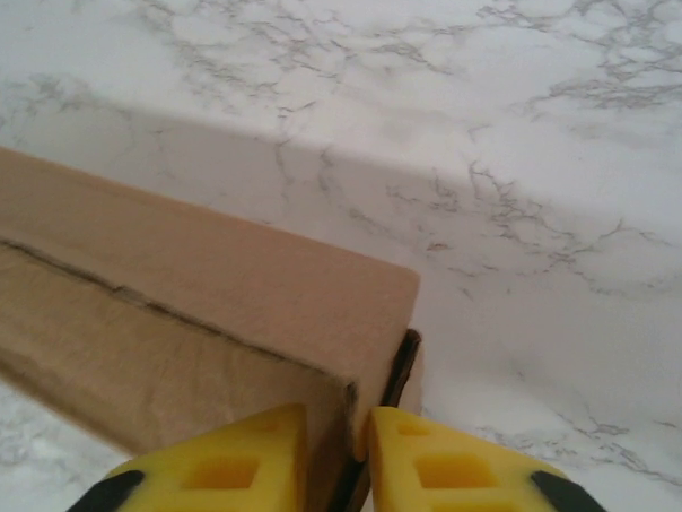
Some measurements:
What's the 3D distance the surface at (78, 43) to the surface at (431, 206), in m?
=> 0.370 m
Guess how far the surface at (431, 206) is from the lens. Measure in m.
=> 0.286 m
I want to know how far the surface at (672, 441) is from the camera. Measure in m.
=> 0.219 m
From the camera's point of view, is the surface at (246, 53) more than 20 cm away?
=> yes
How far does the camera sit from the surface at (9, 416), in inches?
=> 11.4 in
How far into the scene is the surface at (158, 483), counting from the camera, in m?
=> 0.061 m
